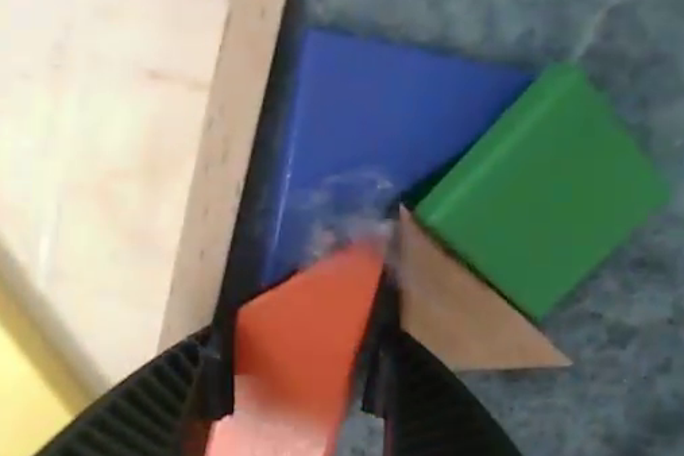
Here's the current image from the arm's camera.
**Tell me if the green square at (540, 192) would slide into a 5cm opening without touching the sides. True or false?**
True.

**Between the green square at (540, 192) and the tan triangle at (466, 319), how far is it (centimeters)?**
2.8

